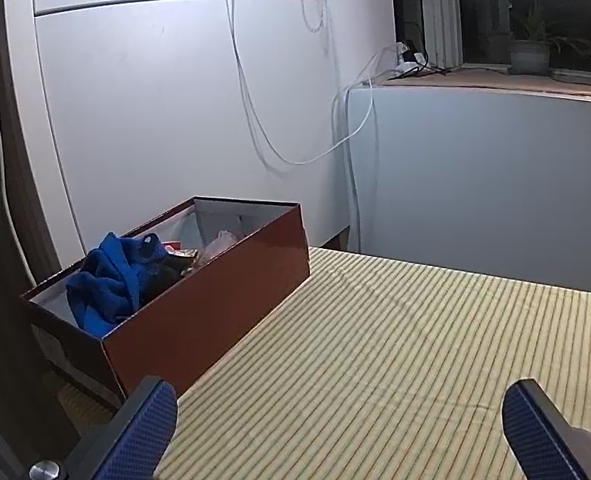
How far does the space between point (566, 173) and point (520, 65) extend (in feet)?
2.244

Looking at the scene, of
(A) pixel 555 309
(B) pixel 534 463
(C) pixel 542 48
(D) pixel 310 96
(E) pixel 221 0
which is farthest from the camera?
(C) pixel 542 48

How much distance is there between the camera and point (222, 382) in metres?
0.410

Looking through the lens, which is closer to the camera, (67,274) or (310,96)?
(67,274)

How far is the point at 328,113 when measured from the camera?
89.0cm

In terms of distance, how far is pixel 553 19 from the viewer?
1117 millimetres

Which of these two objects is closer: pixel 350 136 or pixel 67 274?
pixel 67 274

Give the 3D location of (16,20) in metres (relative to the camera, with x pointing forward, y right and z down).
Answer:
(0.368, -0.312, -0.241)

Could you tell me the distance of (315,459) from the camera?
1.010 feet

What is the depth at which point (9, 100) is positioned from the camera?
39.4cm

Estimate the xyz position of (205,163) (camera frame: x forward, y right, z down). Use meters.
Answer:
(0.654, -0.137, -0.115)

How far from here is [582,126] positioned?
0.638 meters

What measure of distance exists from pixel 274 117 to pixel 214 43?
0.616ft

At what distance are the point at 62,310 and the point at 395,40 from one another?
3.335 feet

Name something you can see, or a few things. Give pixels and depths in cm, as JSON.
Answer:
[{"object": "potted plant", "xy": [531, 48], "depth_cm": 113.1}, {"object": "yellow striped cloth", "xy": [442, 407], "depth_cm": 33.4}, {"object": "brown shoebox", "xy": [208, 321], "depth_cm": 42.5}, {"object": "blue cloth", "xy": [108, 286], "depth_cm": 40.7}]

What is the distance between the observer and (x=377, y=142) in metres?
0.908

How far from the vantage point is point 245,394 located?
0.391 m

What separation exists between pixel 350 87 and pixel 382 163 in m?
0.183
